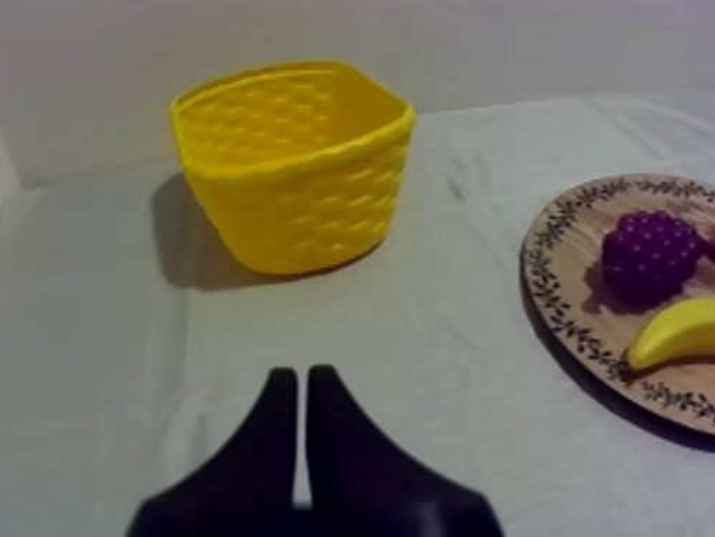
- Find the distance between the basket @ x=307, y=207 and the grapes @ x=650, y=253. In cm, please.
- roughly 26.1 centimeters
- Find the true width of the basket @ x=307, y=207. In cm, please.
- roughly 17.3 centimeters
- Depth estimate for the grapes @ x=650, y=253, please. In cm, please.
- roughly 33.9 centimeters
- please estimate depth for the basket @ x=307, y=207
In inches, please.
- roughly 16.1 inches
